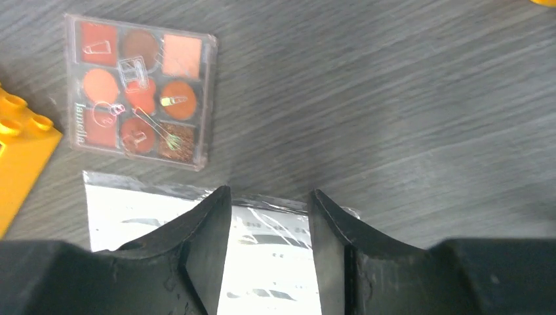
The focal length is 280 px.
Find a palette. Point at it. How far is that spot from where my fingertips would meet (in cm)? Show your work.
Where the fingertips would meet: pixel (268, 195), depth ~ 14.9 cm
Palette: pixel (141, 67), depth ~ 14.0 cm
Ahead = object depth - fingertip depth = 14.0 - 14.9 = -0.9 cm
Right of the fingertips ~ -6.3 cm
Down from the fingertips ~ -6.5 cm
Total distance = sqrt(ahead**2 + right**2 + down**2) = sqrt((-0.9)**2 + (-6.3)**2 + (-6.5)**2) = 9.1 cm
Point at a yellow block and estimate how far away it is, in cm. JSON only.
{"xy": [29, 137], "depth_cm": 13.7}
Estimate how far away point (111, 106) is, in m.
0.15
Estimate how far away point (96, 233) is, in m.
0.17
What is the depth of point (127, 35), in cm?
13.7
